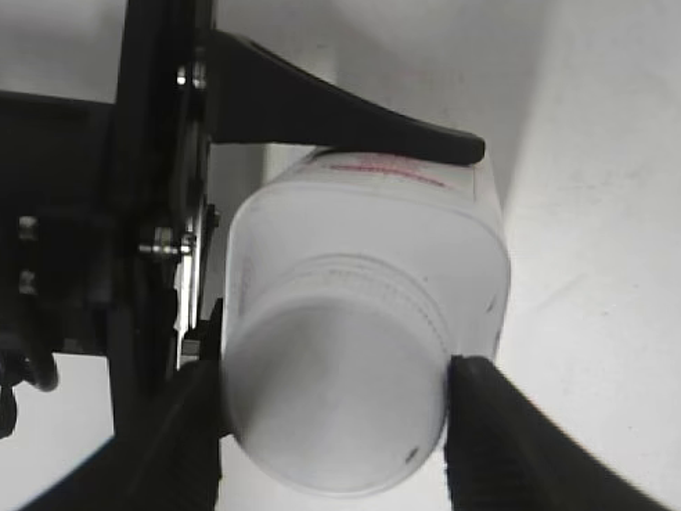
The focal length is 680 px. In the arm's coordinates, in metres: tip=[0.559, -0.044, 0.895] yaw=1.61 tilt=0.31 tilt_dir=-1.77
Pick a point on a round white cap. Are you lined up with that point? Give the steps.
Round white cap: at (332, 391)
Spot straight below the gripper: (335, 410)
Offset right in the picture ≈ 0.000 m
Offset up in the picture ≈ 0.006 m
Picture right, in the arm's axes = (cos(yaw), sin(yaw)) = (cos(1.61), sin(1.61)) = (-0.039, 0.999)
Picture up, in the arm's axes = (-sin(yaw), cos(yaw)) = (-0.999, -0.039)
Move = offset right × picture right + offset up × picture up = 0.000 × (-0.039, 0.999) + 0.006 × (-0.999, -0.039) = (-0.006, 0.000) m
Target = tip + move = (0.559, -0.044) + (-0.006, 0.000) = (0.553, -0.044) m
Length of the move = √((-0.006)² + 0.000²) = 0.006 m
Lined up (within 0.02 m)? 0.006 < 0.02, so yes
